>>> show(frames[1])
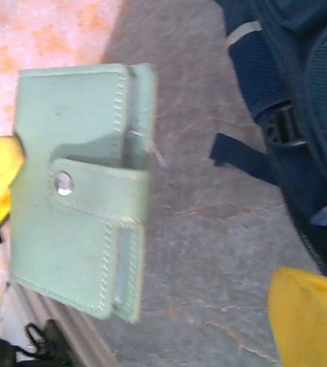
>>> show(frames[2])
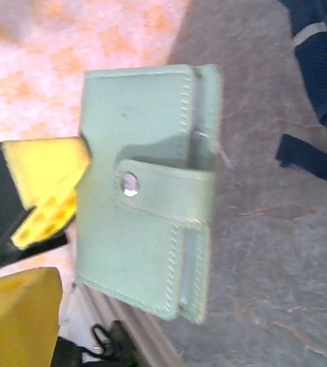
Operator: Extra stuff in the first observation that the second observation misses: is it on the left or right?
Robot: right
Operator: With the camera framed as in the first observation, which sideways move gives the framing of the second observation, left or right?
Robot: left
